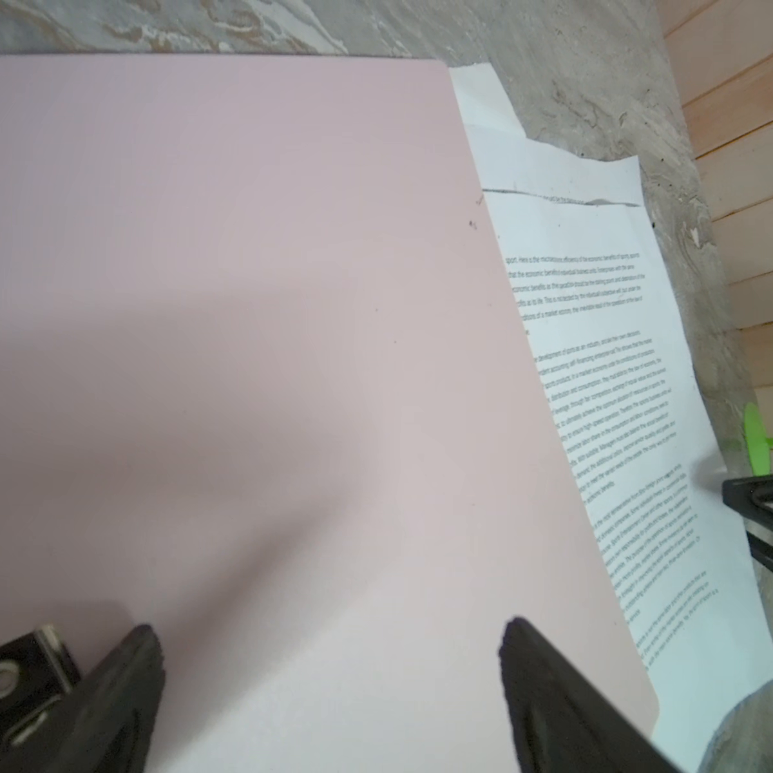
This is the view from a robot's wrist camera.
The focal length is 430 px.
[request] If the gripper traveled in a straight line from the camera to each object, which trip would be shorter, the files or the folder?
[reply] The folder.
[request] Wiping the photo from its left edge toward its right edge, which gets reached sooner, the files or the folder?
[reply] The folder.
[request] For the quickest grab of the folder, should the gripper parked at the right or left edge of the picture be used?
[reply] Left.
[request] If the gripper's lateral error is its position minus the files's, with leftward positive in the camera view, is that error negative or positive?
[reply] Positive.
